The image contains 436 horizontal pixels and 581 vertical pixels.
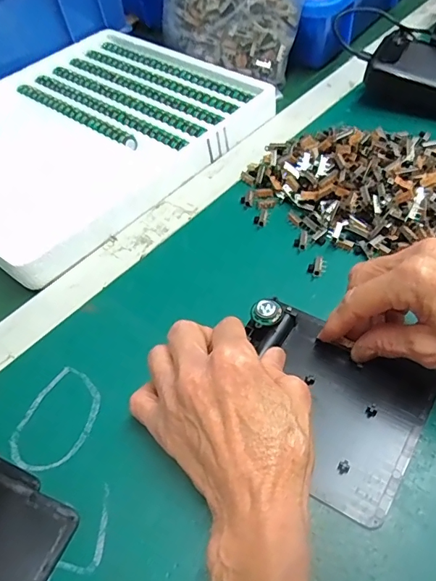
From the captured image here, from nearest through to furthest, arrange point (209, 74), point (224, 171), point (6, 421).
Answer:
point (6, 421) < point (224, 171) < point (209, 74)

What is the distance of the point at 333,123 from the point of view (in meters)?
0.475

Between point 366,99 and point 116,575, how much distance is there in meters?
0.488

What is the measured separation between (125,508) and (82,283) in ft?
0.605

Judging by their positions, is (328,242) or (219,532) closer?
(219,532)

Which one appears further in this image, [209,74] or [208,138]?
[209,74]

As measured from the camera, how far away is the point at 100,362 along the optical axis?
1.057 feet

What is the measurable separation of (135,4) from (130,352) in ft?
1.866

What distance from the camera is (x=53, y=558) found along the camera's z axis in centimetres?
24.3

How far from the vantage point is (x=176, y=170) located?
17.60 inches

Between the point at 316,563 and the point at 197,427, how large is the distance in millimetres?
96

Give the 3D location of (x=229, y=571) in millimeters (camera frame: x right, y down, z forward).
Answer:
(5, 126, 196)

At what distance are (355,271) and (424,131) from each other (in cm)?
24.1

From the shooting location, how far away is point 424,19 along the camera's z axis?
24.34 inches

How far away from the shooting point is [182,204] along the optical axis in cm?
42.4

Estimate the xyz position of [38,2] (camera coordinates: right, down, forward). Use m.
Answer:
(-0.209, -0.336, 0.576)

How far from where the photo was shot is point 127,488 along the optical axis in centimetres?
26.5

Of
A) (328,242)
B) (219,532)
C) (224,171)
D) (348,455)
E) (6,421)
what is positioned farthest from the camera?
(224,171)

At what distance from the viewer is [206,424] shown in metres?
0.225

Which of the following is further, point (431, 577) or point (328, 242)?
point (328, 242)

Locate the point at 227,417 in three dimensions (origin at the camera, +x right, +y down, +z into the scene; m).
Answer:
(0.005, 0.063, 0.222)

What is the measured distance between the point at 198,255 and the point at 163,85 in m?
0.259

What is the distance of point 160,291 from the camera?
361 millimetres
